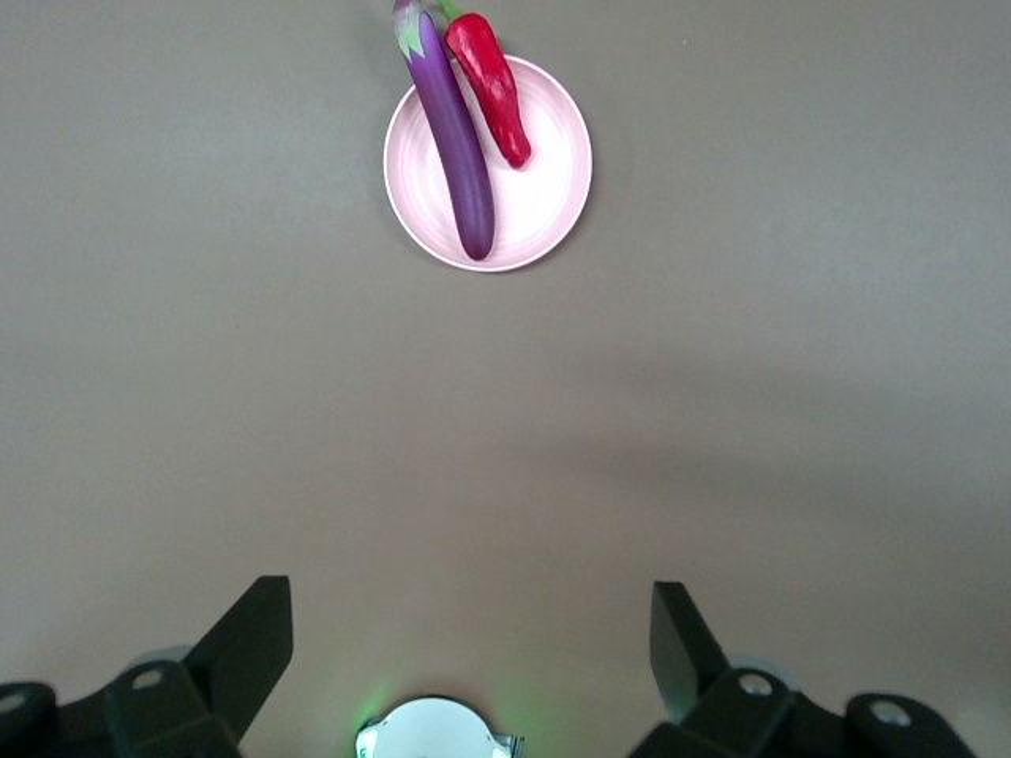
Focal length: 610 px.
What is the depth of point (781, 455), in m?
0.665
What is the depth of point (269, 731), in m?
0.745
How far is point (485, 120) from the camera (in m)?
0.588
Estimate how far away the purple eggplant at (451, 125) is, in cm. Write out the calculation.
True size ≈ 3.7 cm
Opposite edges: (431, 132), (470, 120)
Size in pixels = √((470 − 431)² + (132 − 120)²) = 41 px
Depth = focal length × true size / size in pixels = 610 × 3.7 / 41 = 55.0 cm
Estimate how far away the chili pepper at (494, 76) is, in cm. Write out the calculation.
True size ≈ 3.5 cm
Opposite edges: (473, 86), (509, 69)
Size in pixels = √((509 − 473)² + (86 − 69)²) = 40 px
Depth = focal length × true size / size in pixels = 610 × 3.5 / 40 = 53.4 cm
